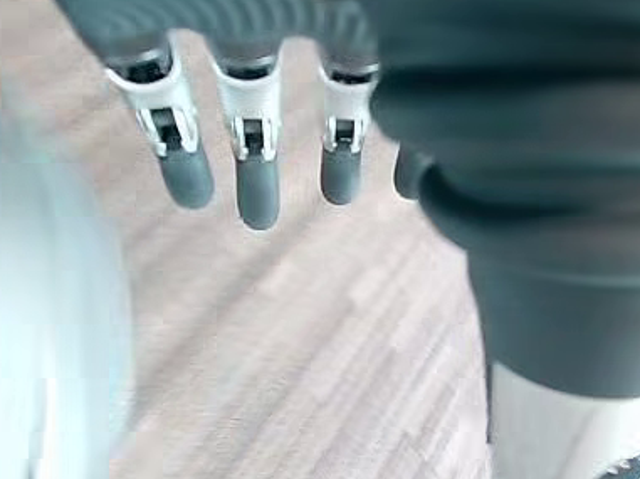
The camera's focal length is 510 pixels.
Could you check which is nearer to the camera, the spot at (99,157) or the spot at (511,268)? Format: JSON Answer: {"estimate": "spot at (511,268)"}
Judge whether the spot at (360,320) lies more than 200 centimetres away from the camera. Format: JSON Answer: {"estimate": false}
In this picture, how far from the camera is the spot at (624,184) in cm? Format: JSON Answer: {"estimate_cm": 5.3}
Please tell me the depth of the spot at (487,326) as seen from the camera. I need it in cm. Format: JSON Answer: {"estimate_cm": 7.7}
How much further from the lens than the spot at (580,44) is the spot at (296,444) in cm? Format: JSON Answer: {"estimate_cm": 54.6}
